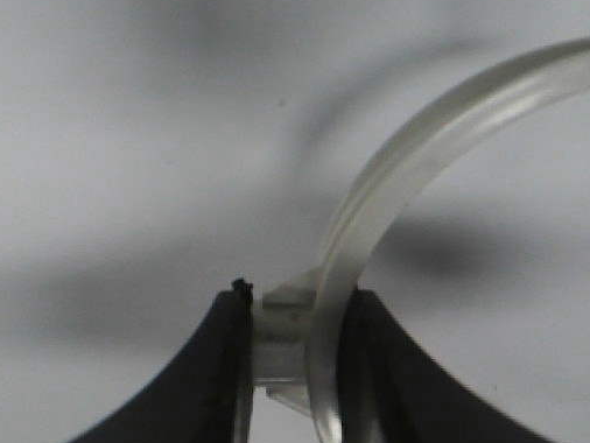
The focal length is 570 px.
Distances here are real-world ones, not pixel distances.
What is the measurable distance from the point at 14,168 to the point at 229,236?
0.190 feet

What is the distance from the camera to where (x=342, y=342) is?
0.379ft

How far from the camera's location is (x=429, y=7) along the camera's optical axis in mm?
158

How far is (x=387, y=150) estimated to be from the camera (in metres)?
0.112

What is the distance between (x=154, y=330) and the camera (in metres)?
0.164

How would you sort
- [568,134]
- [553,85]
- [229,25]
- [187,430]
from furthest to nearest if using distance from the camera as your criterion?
[568,134], [229,25], [553,85], [187,430]

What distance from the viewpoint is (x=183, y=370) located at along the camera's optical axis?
0.291ft

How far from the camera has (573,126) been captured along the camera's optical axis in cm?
17.8

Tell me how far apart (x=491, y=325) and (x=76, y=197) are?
0.133m

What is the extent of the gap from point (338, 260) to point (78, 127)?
7.9 centimetres

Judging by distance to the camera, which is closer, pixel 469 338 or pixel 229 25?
pixel 229 25

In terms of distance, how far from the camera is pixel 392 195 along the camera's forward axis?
0.107m

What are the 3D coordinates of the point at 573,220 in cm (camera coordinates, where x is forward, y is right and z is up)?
(18.7, 9.0, 0.0)

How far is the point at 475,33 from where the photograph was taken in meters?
0.163

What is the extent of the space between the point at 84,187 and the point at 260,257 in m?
0.052

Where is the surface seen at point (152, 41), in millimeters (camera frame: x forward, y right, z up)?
(145, -36, 46)

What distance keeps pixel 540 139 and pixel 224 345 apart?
0.417 ft

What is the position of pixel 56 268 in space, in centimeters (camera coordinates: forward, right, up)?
(15.4, -6.4, -1.3)

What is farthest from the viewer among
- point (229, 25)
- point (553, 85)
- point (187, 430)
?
point (229, 25)

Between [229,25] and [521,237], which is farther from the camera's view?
[521,237]

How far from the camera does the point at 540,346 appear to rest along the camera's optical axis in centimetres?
19.5

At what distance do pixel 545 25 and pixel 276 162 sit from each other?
0.288 ft
